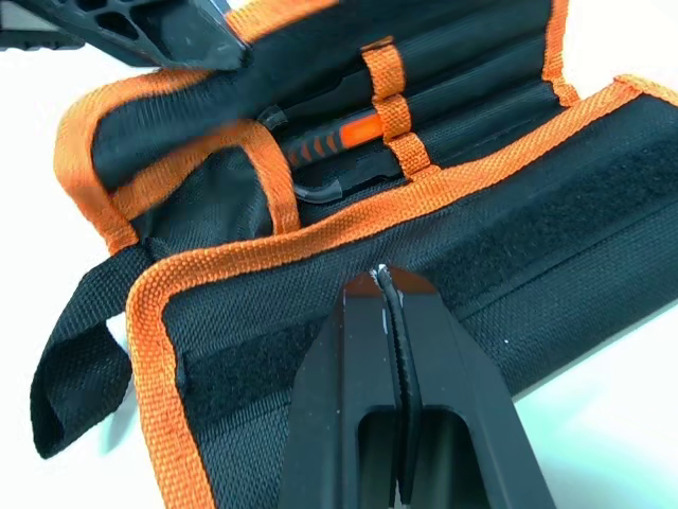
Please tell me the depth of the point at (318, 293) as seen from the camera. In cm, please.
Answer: About 10.8 centimeters
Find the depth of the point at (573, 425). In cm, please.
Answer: About 10.2 centimeters
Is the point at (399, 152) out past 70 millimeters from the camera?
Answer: Yes
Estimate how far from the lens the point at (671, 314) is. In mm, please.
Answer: About 110 millimeters
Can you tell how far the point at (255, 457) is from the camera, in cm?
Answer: About 8.7 centimeters
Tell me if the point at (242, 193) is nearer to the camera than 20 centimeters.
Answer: Yes
